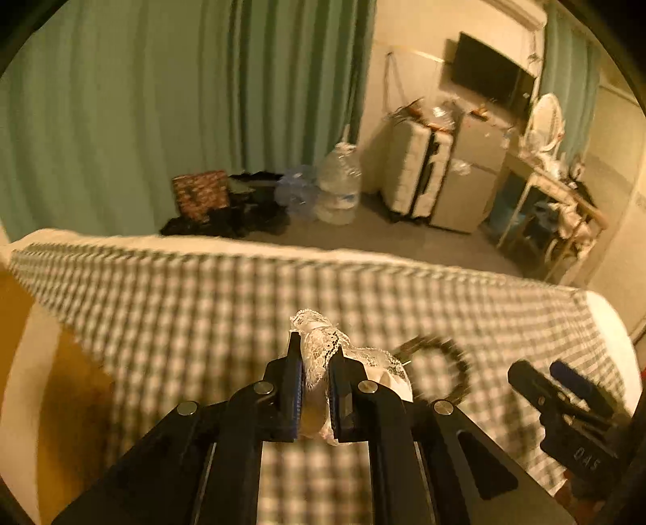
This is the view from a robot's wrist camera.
What's the distance from my viewpoint to point (x=246, y=428), in metres?
0.06 m.

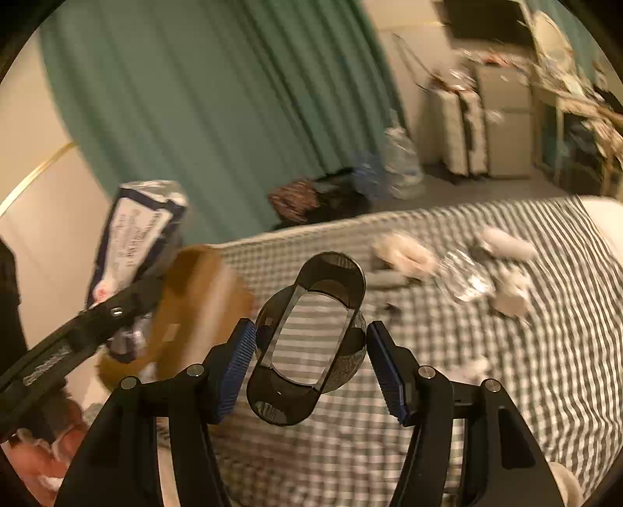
What's the distance from my viewpoint to point (x=153, y=94), in metres?
0.65 m.

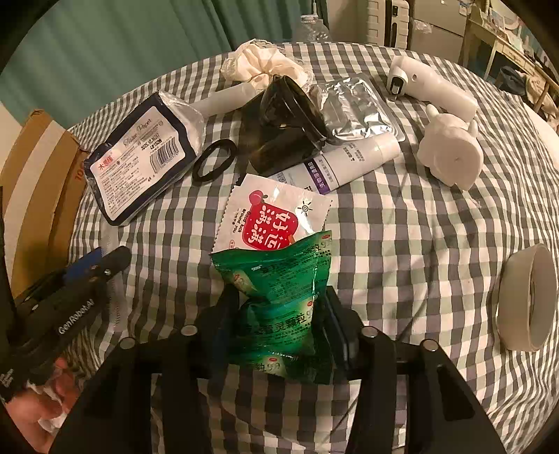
What's the distance from my viewpoint to point (x=292, y=188), in metres?
0.13 m.

